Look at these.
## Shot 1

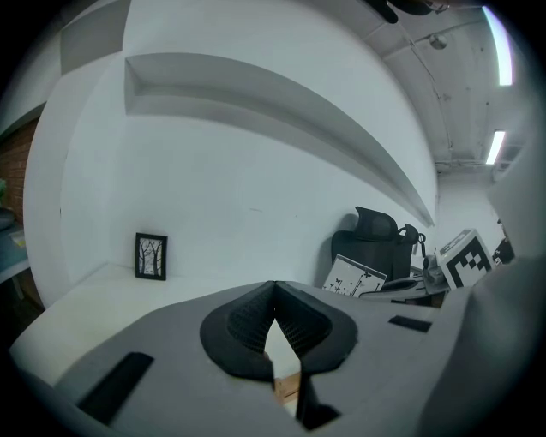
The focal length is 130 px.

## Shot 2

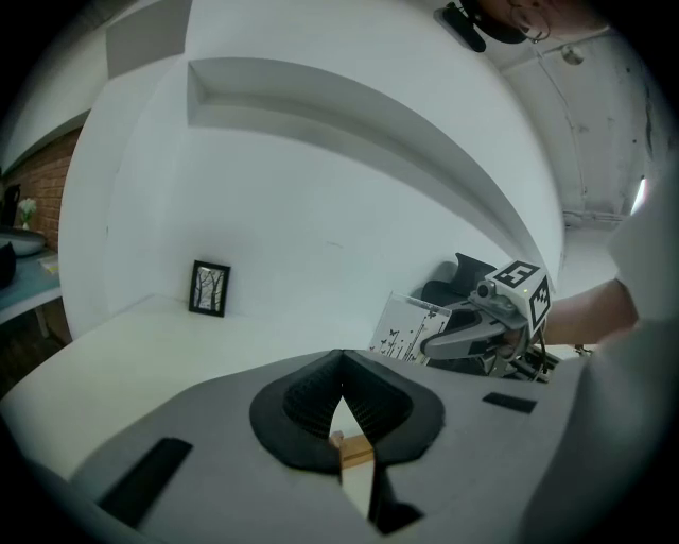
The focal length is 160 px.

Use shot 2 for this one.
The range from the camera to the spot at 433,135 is 39 cm.
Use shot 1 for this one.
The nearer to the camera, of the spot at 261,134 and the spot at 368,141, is the spot at 261,134.
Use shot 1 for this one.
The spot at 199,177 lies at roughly 39 cm from the camera.
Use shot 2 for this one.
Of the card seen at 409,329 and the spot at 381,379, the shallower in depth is the spot at 381,379.
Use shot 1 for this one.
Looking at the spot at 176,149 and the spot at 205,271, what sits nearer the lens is the spot at 176,149.
